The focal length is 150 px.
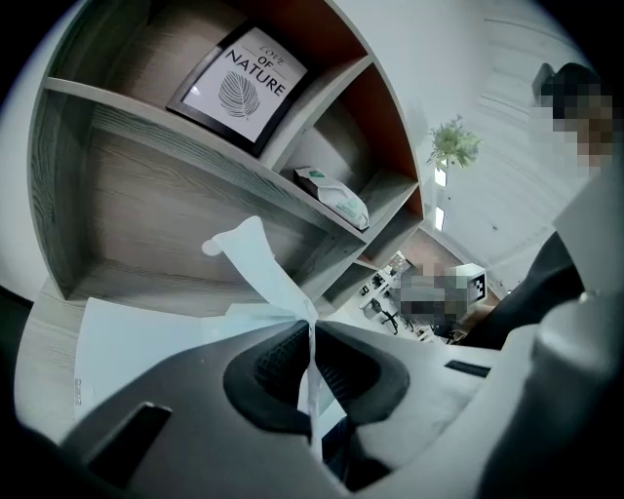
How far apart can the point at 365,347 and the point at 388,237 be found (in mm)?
611

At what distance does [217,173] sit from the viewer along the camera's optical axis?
0.224 m

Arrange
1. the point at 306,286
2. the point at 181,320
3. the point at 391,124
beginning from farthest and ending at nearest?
the point at 306,286 > the point at 181,320 > the point at 391,124

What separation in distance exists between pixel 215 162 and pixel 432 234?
551.7cm

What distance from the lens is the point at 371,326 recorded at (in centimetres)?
227.2

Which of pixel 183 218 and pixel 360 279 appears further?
pixel 360 279

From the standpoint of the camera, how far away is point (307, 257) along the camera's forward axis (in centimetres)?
51.3

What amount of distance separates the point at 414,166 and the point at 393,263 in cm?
257.8

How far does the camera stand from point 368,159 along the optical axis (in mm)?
360

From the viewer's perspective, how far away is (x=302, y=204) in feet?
1.133

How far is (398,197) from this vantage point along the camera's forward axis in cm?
34.7

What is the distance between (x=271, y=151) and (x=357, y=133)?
25.7cm

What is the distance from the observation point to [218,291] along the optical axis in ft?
1.205

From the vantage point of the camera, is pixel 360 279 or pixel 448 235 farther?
pixel 448 235

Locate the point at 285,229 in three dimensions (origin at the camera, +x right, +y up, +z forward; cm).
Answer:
(-6.9, 5.7, 39.4)

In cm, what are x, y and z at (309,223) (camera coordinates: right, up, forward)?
(-0.4, 7.7, 41.7)

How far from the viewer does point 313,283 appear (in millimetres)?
478
